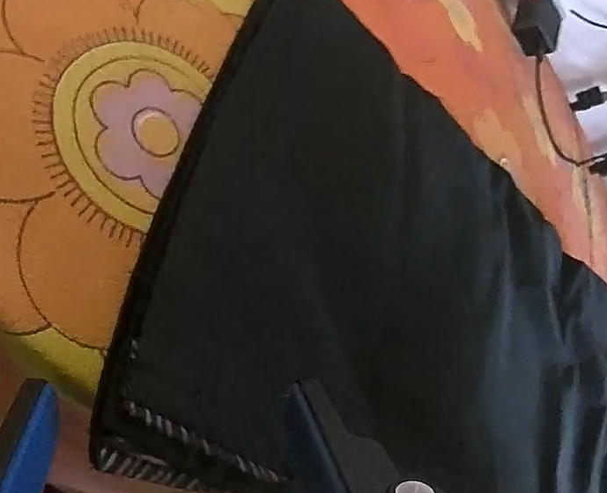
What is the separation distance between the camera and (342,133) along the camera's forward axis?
19.9cm

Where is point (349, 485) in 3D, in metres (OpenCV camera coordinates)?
(0.009, 0.038, 0.082)

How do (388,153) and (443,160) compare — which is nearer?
(388,153)

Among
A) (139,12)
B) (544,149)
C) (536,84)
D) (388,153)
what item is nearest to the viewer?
(139,12)

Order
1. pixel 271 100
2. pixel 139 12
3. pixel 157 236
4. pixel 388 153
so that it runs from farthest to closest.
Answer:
pixel 388 153 > pixel 271 100 > pixel 139 12 > pixel 157 236

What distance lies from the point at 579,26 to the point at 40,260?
0.696 metres

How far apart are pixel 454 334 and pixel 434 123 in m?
0.104

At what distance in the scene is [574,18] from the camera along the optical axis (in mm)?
582

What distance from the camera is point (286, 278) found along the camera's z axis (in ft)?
0.509

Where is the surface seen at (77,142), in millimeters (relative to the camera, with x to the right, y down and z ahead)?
(-56, -27, 126)

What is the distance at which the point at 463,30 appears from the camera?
382 mm

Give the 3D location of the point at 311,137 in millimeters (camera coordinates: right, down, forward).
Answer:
(3, -37, 185)

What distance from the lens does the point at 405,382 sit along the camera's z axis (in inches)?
7.26

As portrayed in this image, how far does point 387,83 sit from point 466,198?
69mm

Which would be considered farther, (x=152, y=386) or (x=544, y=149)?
(x=544, y=149)

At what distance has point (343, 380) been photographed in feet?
0.524

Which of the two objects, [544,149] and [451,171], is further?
[544,149]

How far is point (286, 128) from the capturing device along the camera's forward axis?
17.7 centimetres

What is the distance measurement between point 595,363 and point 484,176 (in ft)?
0.622

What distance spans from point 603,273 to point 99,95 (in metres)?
0.577

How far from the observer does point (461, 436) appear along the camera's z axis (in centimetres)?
20.5

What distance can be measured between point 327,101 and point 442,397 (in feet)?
0.393

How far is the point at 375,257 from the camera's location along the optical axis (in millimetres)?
191
